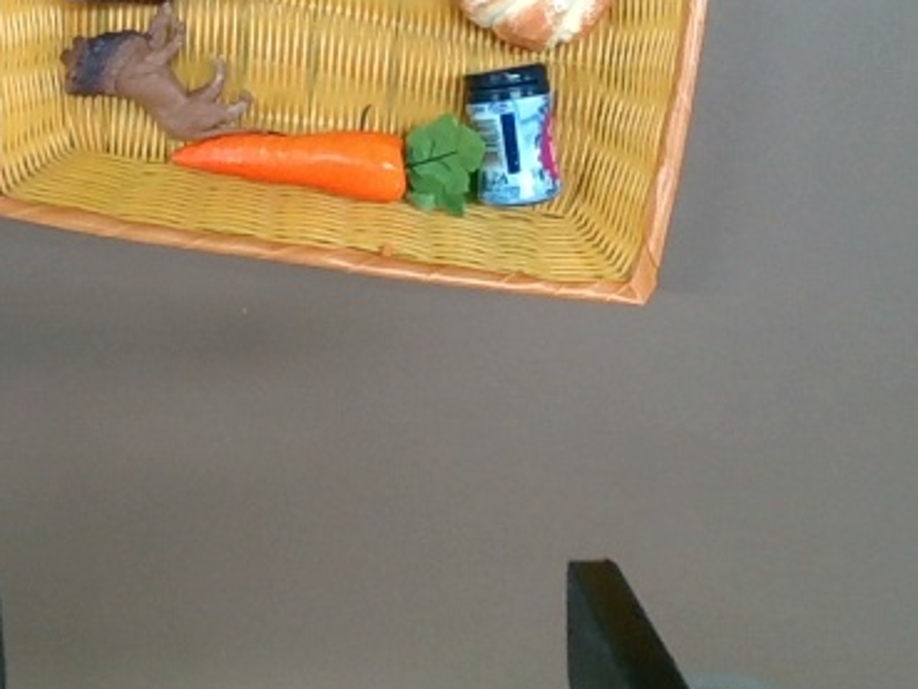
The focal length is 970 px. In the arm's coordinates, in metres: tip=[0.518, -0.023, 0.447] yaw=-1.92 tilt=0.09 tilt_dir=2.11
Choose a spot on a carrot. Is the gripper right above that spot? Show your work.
Carrot: pixel (342, 162)
Going straight down, the gripper lands at: (367, 198)
Gap right in the image ≈ -0.014 m
Gap up in the image ≈ 0.021 m
Image right, in the arm's axes = (cos(yaw), sin(yaw)) = (cos(-1.92), sin(-1.92)) = (-0.342, -0.940)
Image up, in the arm's axes = (-sin(yaw), cos(yaw)) = (0.940, -0.342)
Move = gap right × image right + gap up × image up = -0.014 × (-0.342, -0.940) + 0.021 × (0.940, -0.342) = (0.025, 0.006) m
Target = tip + move = (0.518, -0.023) + (0.025, 0.006) = (0.543, -0.017) m
Length of the move = √(0.025² + 0.006²) = 0.026 m
Lined up (within 0.02 m)? 0.026 ≥ 0.02, so no
